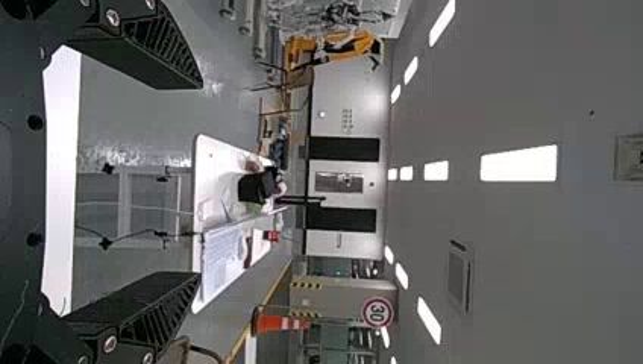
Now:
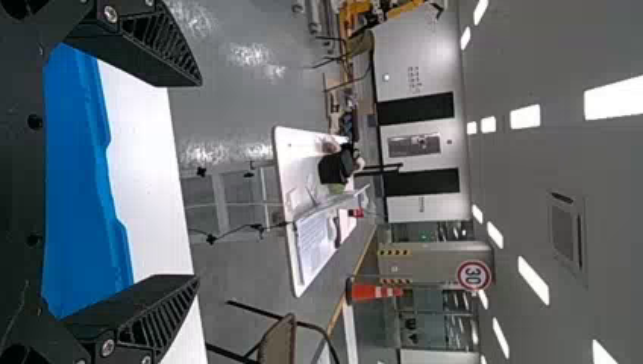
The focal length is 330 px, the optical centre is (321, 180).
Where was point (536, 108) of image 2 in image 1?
[445, 164]
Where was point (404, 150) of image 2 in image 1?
[329, 186]
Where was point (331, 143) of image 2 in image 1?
[254, 162]
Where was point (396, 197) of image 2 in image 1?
[316, 231]
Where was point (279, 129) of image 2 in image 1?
[202, 138]
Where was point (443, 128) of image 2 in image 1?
[367, 170]
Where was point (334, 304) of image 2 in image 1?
[237, 333]
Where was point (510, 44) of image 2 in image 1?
[430, 106]
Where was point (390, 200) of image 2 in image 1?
[310, 233]
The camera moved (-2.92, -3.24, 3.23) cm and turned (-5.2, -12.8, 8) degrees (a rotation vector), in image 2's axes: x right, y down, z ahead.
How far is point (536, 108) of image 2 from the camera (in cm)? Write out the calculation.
Match in image 1: (445, 164)
Lens distortion: small
Corrected for the turn = (445, 164) rotated by (5.2, 12.8, -8) degrees = (534, 105)
Disparity in y = 105 − 108 = -3 px, too small to triangulate
Depth ≈ 427.1 cm
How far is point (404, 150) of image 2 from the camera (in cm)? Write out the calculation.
Match in image 1: (329, 186)
Lens distortion: small
Corrected for the turn = (329, 186) rotated by (5.2, 12.8, -8) degrees = (403, 149)
Disparity in x = 403 − 404 = -1 px, too small to triangulate
Depth ≈ 979.8 cm
